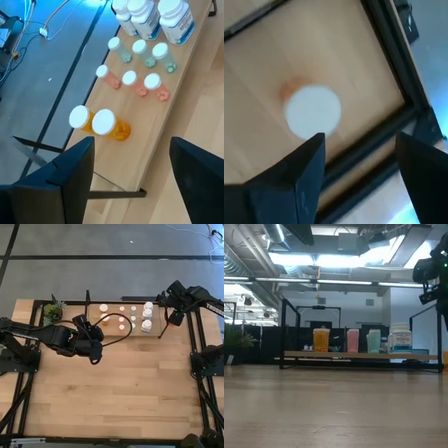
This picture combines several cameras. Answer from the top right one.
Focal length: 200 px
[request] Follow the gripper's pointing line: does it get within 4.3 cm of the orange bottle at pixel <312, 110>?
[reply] Yes
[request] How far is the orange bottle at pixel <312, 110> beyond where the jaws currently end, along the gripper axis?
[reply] Roughly 5.0 cm.
